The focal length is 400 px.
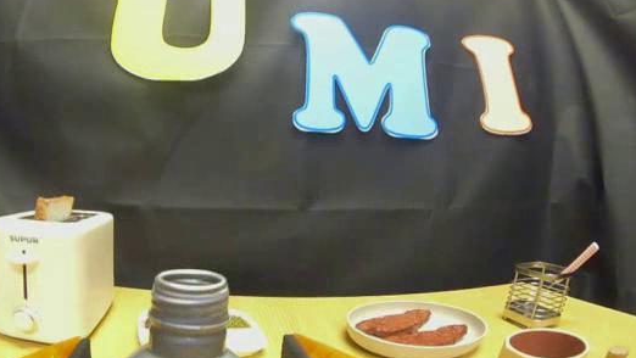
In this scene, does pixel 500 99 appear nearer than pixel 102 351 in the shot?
No

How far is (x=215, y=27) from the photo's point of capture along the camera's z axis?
721 mm

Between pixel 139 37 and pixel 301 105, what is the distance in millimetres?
350

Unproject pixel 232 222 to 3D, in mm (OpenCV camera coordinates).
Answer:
(-153, 90, 703)

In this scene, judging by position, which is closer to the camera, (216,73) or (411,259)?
(216,73)

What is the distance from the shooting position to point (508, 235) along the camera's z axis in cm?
88.9

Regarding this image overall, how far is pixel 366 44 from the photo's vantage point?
0.82m

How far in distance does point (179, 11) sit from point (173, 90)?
204mm

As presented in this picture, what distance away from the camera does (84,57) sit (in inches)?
24.96

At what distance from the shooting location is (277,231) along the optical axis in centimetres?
72.5

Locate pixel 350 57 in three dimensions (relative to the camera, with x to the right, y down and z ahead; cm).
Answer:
(7.9, -28.4, 80.0)

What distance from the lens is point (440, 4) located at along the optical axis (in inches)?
36.05

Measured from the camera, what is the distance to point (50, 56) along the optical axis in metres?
0.61

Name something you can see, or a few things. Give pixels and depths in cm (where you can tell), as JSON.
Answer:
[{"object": "toaster", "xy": [50, 275], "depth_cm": 32.1}, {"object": "plate", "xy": [416, 331]}]

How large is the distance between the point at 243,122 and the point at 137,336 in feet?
1.54

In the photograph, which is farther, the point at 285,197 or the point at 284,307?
the point at 285,197

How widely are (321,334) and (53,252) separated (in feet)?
1.14

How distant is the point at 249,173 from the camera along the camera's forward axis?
2.354 ft
